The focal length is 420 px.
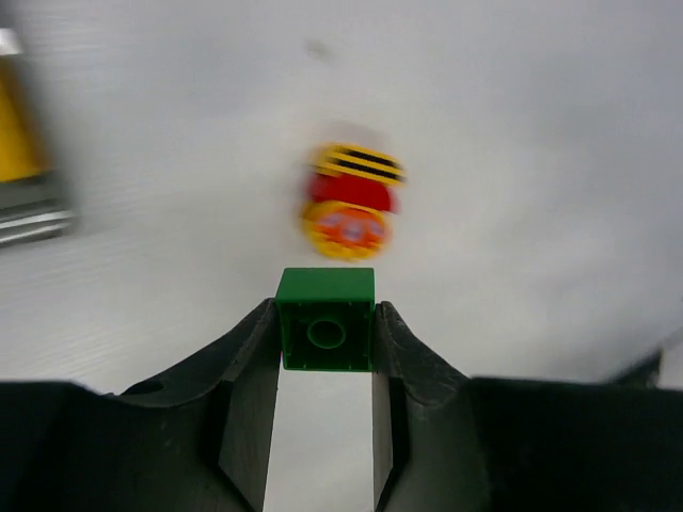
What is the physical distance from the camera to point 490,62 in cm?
34.8

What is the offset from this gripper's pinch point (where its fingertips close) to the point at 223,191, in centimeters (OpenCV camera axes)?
(-7.1, -6.5, 13.2)

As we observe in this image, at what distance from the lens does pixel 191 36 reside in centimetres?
24.9

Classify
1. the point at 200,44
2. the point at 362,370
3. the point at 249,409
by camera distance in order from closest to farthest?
the point at 249,409
the point at 362,370
the point at 200,44

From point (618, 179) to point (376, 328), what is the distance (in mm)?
476

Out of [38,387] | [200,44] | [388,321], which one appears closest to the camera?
[38,387]

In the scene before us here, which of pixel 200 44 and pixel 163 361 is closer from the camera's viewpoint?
pixel 200 44

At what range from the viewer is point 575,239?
46.2cm

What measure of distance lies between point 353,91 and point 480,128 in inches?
5.05

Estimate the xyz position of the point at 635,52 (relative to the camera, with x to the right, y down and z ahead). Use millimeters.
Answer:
(306, -215, 424)

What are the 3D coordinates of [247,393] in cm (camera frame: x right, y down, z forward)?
(-2.0, 3.0, 9.4)

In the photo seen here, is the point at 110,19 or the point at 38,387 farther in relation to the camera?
the point at 110,19

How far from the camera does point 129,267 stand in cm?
26.8

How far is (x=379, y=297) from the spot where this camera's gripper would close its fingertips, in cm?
21.7

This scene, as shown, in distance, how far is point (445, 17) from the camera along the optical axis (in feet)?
1.046

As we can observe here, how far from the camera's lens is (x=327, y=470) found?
15.37 inches

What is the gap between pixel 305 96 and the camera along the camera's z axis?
0.945ft

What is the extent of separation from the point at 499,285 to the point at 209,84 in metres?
0.327

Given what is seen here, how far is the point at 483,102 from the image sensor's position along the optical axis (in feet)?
1.170

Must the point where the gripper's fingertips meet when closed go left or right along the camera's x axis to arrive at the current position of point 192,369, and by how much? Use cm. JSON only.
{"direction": "left", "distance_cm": 2.4}

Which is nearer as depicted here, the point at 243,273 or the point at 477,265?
the point at 243,273

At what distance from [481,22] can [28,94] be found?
0.322 m

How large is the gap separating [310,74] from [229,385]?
0.256m

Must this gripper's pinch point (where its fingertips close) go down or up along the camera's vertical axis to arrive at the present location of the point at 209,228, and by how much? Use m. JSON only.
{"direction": "up", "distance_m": 0.040}

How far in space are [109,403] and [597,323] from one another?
23.73 inches

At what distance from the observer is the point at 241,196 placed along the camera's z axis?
0.288 meters

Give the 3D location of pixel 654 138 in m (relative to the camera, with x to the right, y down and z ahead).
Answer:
(0.367, -0.144, 0.477)
